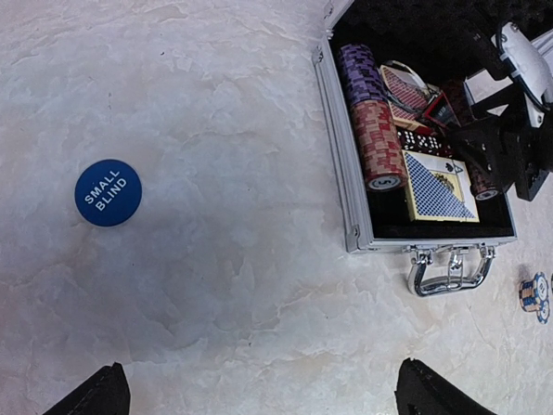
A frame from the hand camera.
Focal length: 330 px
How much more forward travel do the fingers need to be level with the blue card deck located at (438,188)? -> Around 18.5 cm forward.
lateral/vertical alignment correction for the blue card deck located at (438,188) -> Move 16.1 cm right and 0.1 cm up.
